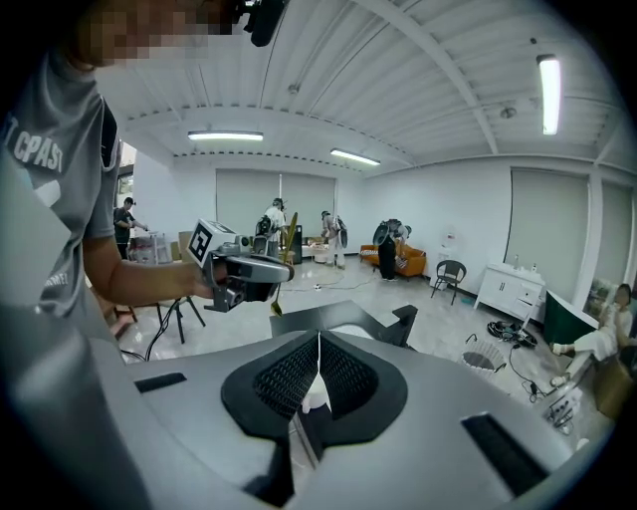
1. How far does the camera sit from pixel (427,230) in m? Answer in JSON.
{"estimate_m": 3.06}
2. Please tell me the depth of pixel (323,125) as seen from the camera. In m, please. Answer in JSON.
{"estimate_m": 2.02}
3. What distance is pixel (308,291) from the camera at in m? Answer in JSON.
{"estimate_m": 2.53}
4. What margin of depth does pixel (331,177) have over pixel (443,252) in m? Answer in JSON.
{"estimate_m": 1.76}
